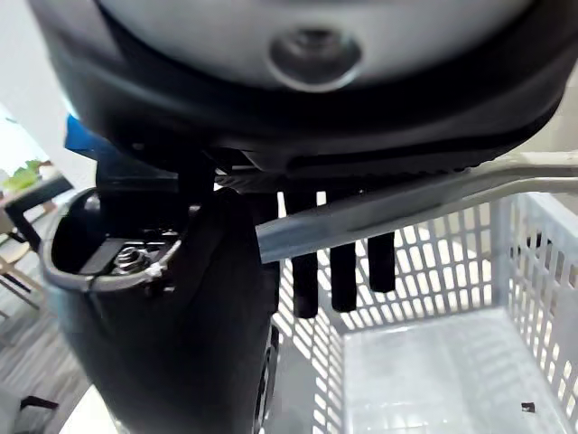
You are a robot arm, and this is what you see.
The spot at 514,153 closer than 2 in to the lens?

No.

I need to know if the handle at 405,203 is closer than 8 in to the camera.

Yes.

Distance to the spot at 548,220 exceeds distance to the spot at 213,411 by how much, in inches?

5.5 in.

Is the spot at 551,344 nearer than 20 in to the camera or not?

Yes.

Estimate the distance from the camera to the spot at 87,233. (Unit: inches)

2.4 in.

